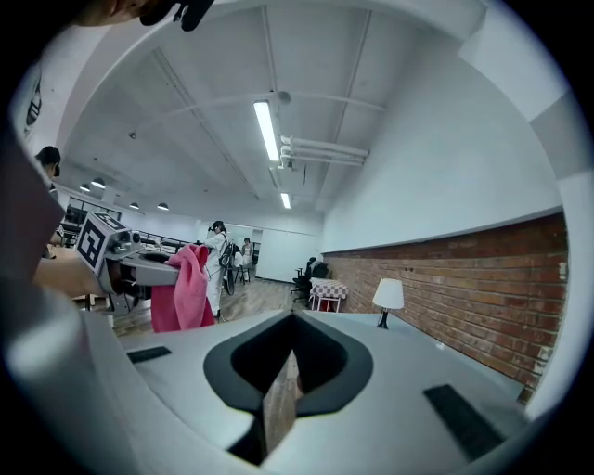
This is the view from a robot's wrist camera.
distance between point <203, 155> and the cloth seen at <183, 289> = 3.99 meters
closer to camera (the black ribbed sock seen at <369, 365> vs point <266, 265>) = no black ribbed sock visible
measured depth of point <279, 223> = 5.39 meters
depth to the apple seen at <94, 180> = not in this picture
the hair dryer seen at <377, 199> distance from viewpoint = can't see any hair dryer
